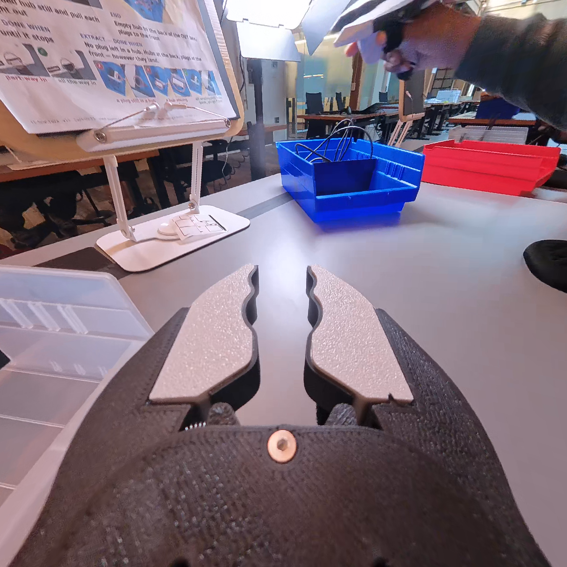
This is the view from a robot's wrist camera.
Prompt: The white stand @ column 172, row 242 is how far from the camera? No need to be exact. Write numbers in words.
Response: thirty-nine centimetres

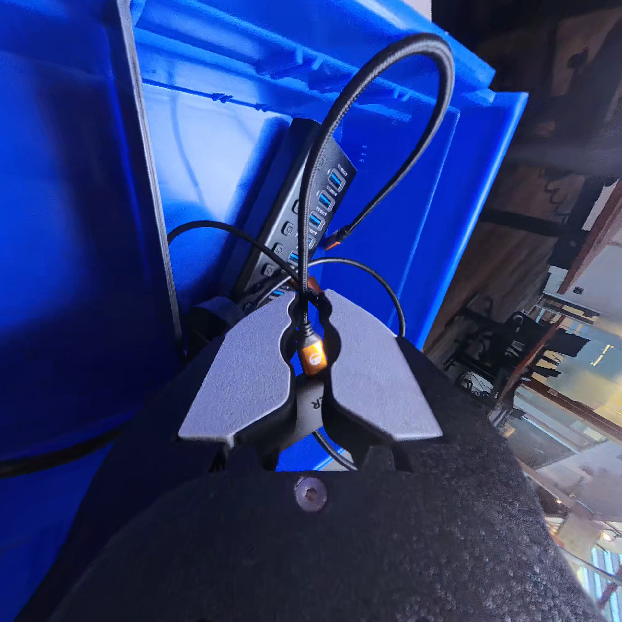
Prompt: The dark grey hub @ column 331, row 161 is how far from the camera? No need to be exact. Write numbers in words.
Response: sixteen centimetres

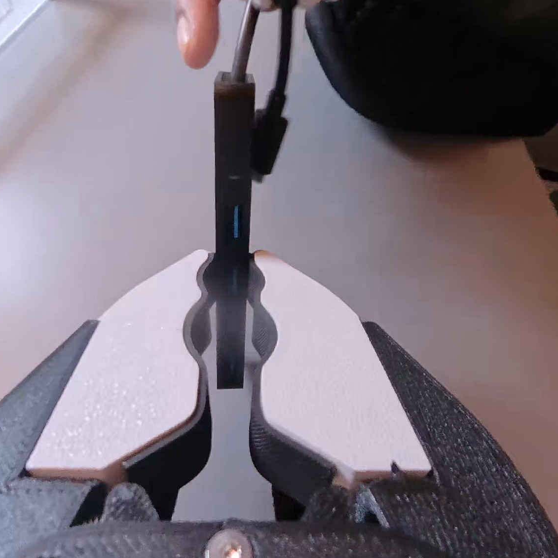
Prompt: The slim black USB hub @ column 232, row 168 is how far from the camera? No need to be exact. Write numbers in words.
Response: eleven centimetres

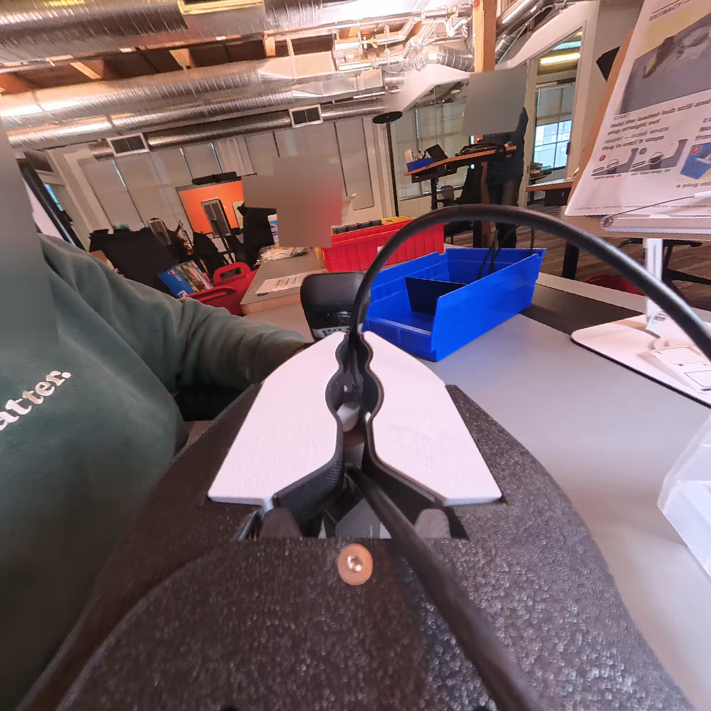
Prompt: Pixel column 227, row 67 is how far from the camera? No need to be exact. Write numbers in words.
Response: four hundred twenty-eight centimetres

